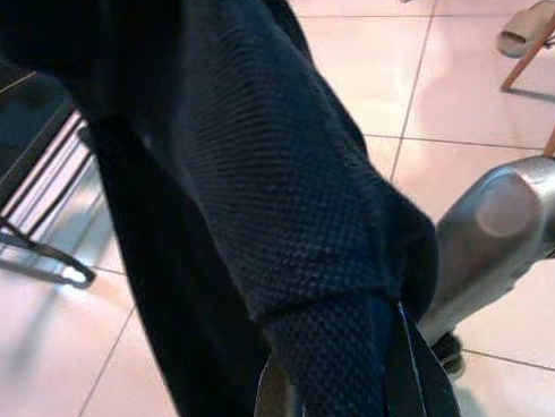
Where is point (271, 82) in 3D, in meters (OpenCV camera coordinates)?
(-0.001, -0.022, 0.081)

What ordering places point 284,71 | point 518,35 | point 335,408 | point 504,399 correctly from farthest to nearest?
point 518,35
point 504,399
point 284,71
point 335,408

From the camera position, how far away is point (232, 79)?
83 millimetres

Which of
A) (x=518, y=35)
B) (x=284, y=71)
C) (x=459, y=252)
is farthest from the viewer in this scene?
(x=518, y=35)

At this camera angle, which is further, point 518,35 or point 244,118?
point 518,35

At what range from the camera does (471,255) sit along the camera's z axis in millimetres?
392

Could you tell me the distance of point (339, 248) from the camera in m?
0.068

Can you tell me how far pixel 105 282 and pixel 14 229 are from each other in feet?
0.788

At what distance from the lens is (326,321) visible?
0.212 feet

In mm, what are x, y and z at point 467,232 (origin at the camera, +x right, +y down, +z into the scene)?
(168, 21, 392)

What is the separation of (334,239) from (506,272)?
37.4 centimetres

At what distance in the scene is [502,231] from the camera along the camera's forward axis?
1.199 feet

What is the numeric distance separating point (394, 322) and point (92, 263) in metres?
1.259

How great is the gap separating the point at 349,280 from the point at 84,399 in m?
1.092

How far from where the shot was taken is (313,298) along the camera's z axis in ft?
0.216

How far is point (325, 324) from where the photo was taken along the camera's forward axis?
65mm

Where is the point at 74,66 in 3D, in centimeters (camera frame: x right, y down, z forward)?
(-7.2, -5.1, 17.0)

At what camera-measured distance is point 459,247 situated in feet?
1.320

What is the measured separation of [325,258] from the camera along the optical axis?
67 mm

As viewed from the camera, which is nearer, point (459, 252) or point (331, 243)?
point (331, 243)

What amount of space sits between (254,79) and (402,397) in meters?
0.057

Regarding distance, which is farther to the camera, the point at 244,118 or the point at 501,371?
the point at 501,371
